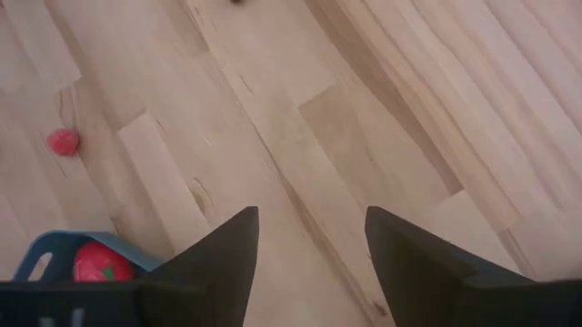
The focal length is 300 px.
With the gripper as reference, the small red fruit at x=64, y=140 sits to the left.
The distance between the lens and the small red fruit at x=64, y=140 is thirty-one centimetres.
